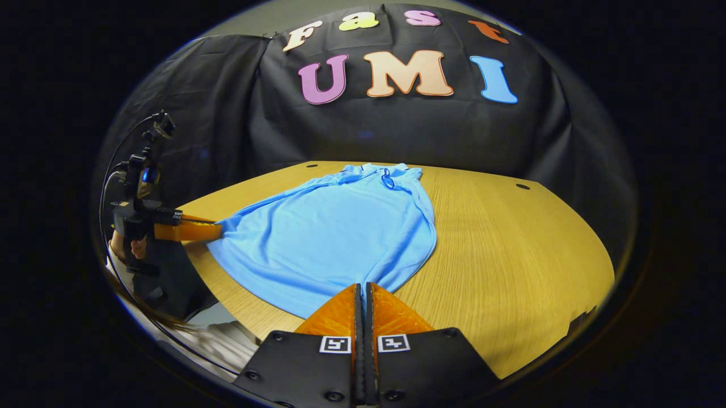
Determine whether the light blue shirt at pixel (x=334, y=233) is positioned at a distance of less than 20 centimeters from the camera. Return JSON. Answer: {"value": false}
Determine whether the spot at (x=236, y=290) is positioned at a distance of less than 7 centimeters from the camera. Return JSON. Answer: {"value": false}
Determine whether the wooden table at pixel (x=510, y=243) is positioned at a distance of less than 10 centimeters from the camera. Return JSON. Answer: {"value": false}
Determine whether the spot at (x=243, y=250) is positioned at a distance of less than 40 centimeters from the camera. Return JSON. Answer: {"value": true}
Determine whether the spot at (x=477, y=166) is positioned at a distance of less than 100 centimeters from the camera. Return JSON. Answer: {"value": true}
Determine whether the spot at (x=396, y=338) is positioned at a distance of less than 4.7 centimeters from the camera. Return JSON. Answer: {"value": false}
